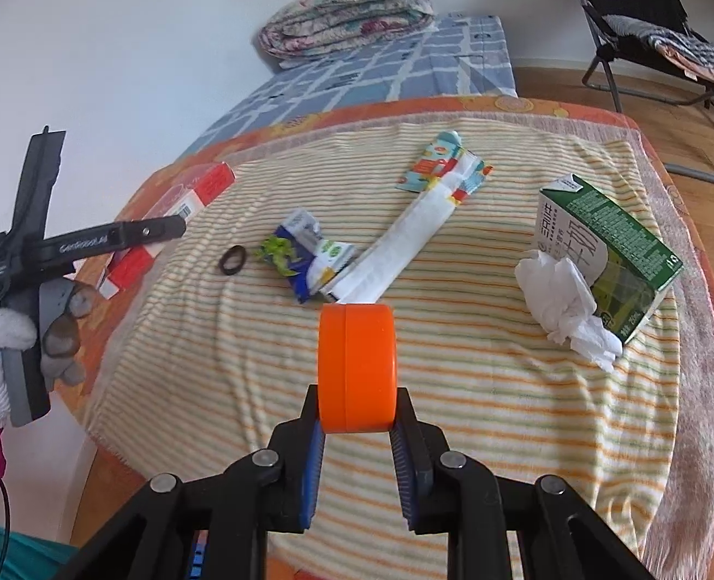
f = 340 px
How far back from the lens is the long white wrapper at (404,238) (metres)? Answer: Around 0.277m
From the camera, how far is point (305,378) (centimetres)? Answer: Around 23.8cm
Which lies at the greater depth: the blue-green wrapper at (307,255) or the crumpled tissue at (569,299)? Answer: The blue-green wrapper
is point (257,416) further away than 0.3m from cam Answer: No
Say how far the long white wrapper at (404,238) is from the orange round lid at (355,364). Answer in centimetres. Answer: Around 19.8cm
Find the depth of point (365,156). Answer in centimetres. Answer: Around 39.6cm
